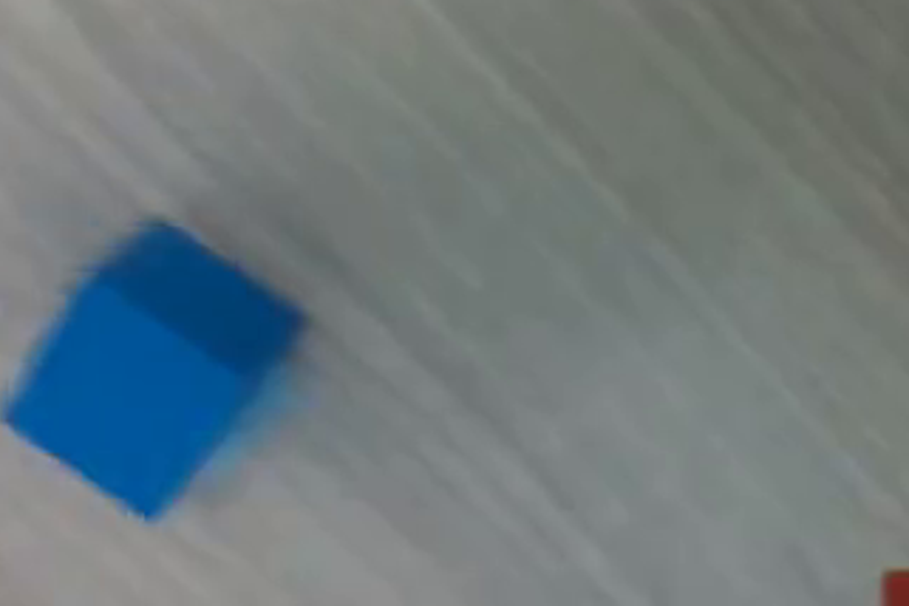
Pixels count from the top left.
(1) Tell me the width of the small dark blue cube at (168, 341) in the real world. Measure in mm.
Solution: 26 mm.
